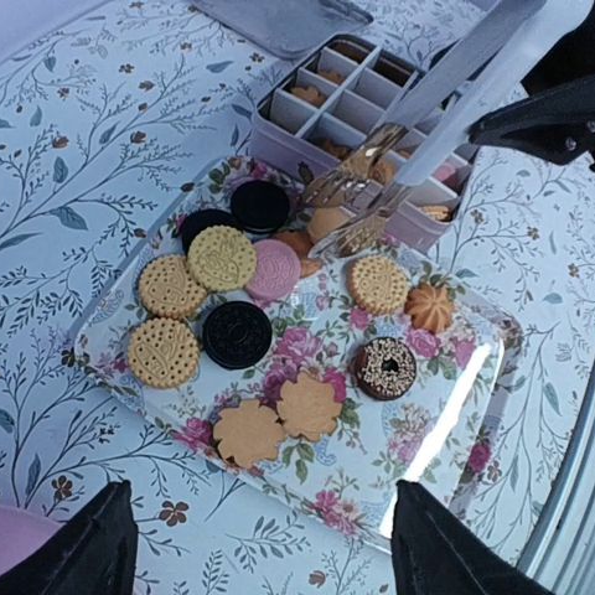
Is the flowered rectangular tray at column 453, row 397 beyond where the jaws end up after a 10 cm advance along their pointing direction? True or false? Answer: true
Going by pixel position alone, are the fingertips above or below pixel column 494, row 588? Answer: above
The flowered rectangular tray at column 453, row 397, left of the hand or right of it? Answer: right
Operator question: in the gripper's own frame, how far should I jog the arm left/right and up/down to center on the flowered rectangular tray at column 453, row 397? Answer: right 14.3 cm, then down 11.0 cm
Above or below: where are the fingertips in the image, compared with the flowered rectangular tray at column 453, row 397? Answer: below
